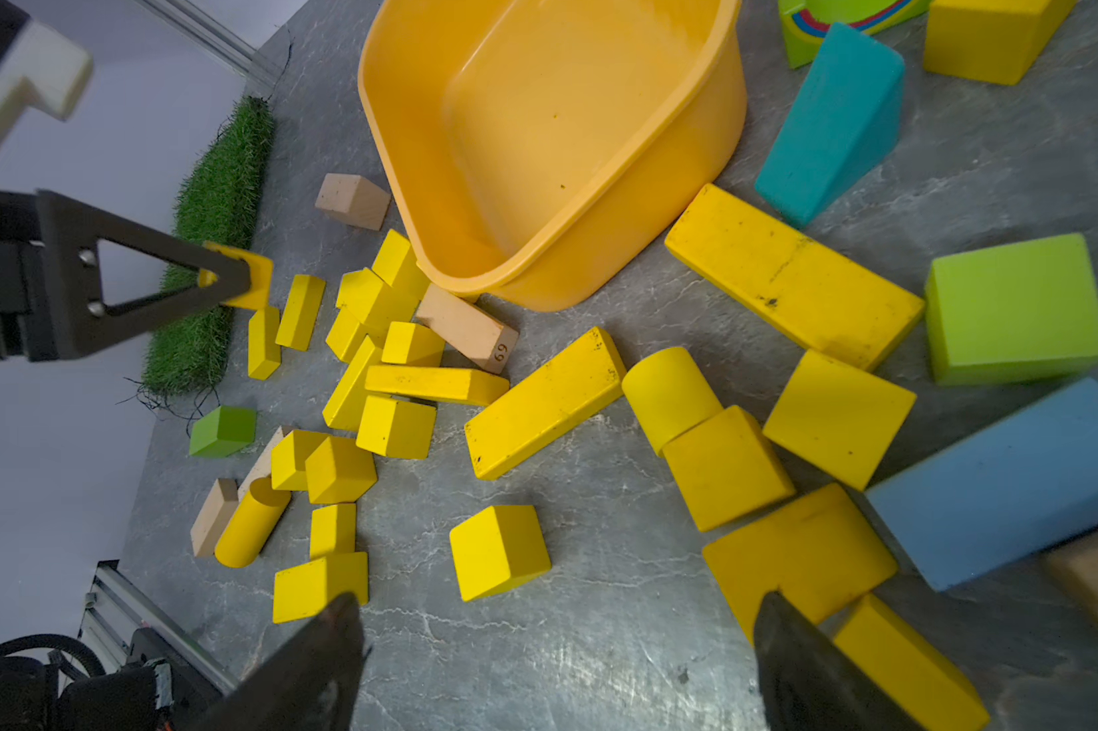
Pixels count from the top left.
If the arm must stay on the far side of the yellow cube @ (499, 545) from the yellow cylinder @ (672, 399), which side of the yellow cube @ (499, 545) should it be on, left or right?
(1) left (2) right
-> 1
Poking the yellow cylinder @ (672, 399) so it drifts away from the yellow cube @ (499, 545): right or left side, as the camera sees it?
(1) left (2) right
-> 1
